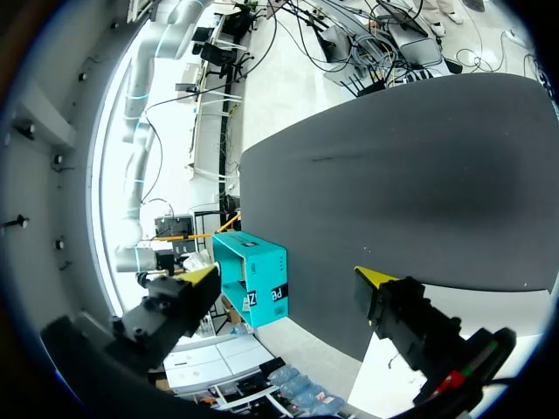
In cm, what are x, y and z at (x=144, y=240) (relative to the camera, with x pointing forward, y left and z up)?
(195.8, 190.8, -48.5)

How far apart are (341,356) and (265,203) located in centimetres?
171.0

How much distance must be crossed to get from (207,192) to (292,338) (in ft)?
8.986

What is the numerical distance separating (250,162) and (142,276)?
2353mm

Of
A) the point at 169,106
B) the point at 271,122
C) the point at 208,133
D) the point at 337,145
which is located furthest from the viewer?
the point at 208,133

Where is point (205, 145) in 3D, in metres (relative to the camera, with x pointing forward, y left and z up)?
(3.182, 1.499, 1.151)

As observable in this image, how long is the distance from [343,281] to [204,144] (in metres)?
3.484

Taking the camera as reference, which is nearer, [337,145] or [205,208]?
[337,145]

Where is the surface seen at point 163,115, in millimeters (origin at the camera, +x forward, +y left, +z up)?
(2497, 2155, 1609)

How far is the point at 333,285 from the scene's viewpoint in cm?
45.3

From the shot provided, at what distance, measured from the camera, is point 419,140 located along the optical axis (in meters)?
0.258

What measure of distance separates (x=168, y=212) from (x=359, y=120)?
315.8cm

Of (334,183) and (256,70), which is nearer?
(334,183)

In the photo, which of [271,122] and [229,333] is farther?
[229,333]

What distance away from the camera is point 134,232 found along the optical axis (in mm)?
502

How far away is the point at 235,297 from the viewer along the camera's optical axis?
29.54 inches

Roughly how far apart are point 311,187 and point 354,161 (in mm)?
153

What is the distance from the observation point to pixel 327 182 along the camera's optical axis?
45.8cm

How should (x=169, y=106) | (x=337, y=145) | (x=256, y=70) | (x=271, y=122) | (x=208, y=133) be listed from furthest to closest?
(x=208, y=133) → (x=169, y=106) → (x=256, y=70) → (x=271, y=122) → (x=337, y=145)

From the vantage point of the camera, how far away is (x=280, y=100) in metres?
1.879

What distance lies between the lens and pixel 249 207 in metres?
0.838

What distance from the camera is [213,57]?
6.854 feet

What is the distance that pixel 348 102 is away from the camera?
38.1 centimetres
